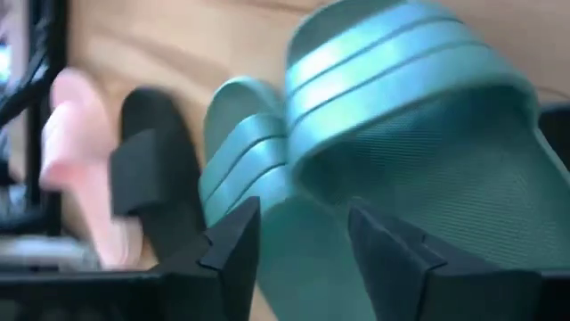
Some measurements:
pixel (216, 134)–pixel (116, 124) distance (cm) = 19.0
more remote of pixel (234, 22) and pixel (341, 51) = pixel (234, 22)
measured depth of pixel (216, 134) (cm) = 24.8
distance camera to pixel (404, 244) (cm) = 6.9
